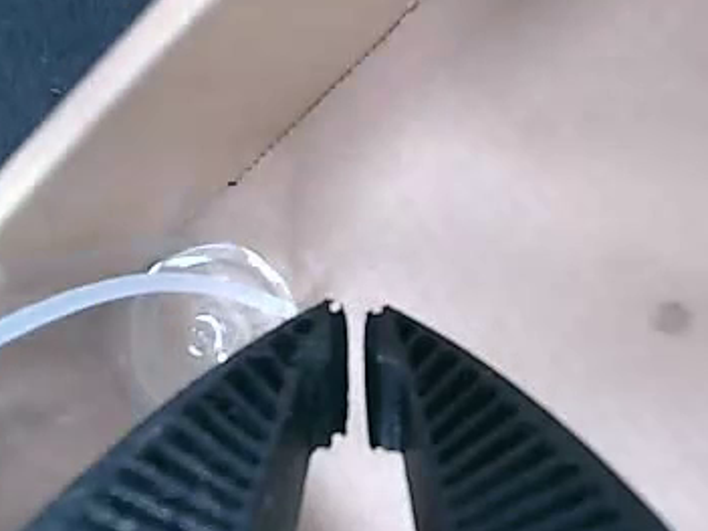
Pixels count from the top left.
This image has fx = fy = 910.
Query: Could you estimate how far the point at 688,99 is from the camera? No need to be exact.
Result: roughly 16 cm
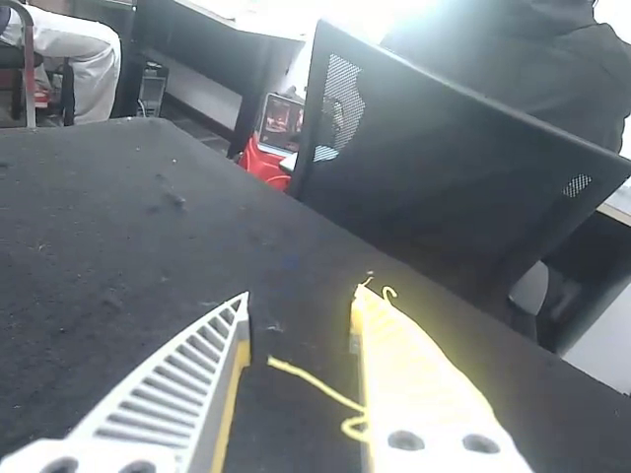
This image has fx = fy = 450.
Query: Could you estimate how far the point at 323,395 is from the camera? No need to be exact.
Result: roughly 31 cm
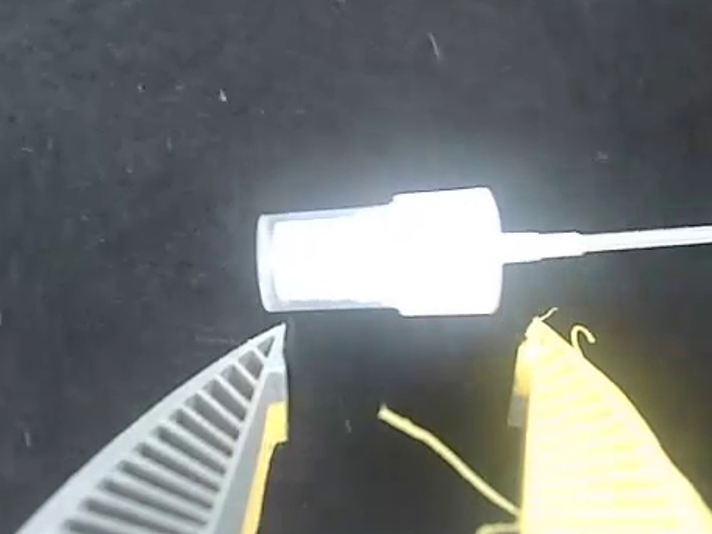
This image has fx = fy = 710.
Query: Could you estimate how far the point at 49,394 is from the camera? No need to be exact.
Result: roughly 16 cm
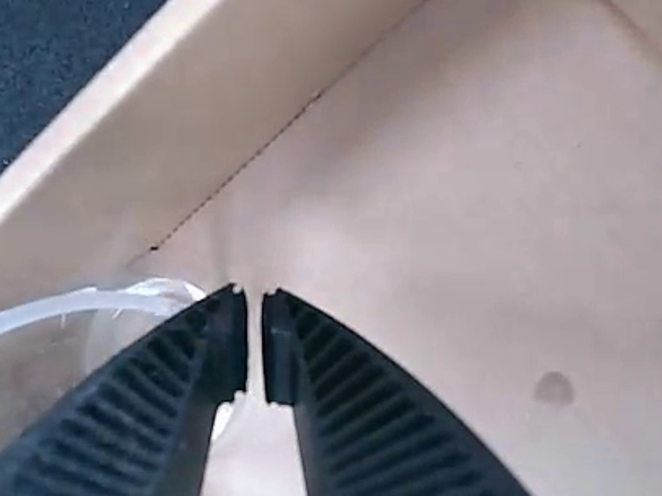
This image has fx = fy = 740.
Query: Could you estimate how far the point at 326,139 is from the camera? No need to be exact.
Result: roughly 16 cm
